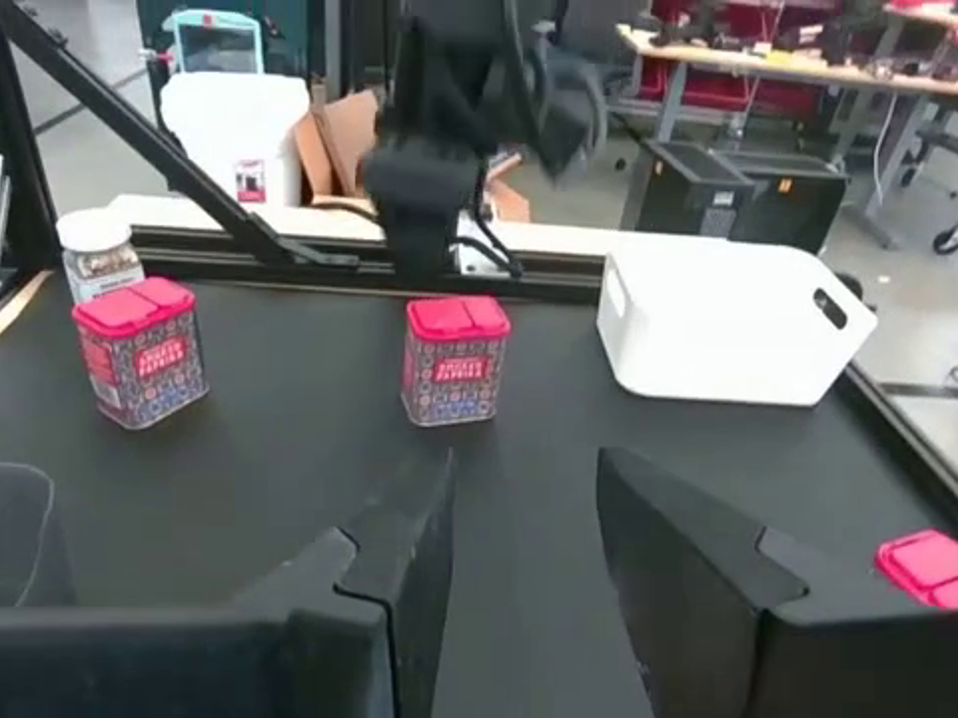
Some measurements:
**If you stood in front of the camera, facing it, which way, right or left, would you turn your head to look straight at the pink-lidded paprika tin @ (136, 322)?**
right

**Drag the pink-lidded paprika tin @ (136, 322) horizontally toward the nearest side edge of the frame. Which of its sides is at the front, right or left?**
left

